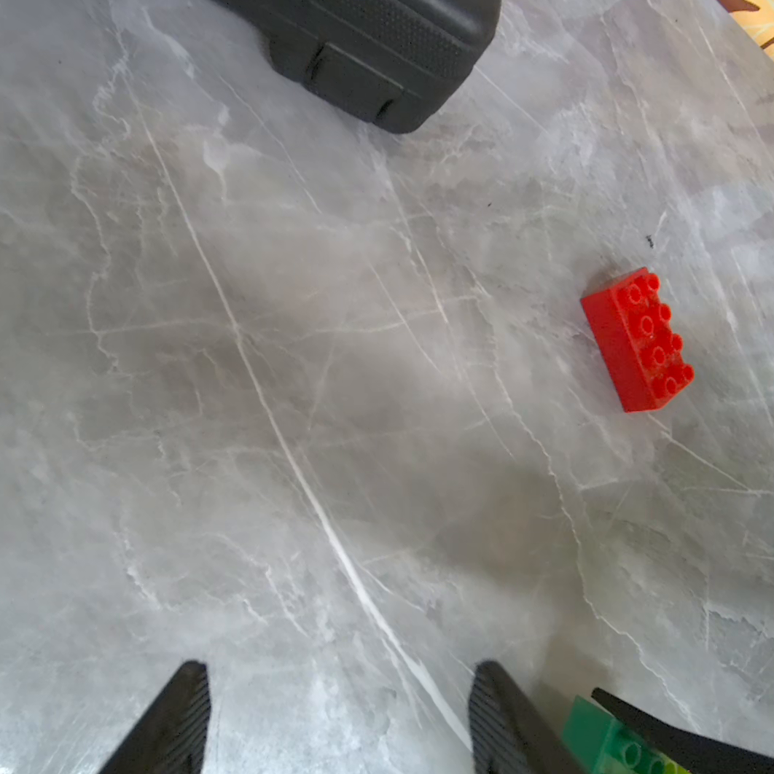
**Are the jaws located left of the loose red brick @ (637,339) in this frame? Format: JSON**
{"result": true}

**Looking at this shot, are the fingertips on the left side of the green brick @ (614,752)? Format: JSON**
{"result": true}

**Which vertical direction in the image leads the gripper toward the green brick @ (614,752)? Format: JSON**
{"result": "down"}

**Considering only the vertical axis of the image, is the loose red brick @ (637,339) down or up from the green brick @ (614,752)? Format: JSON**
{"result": "up"}

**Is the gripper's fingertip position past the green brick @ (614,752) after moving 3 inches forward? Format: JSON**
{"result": true}

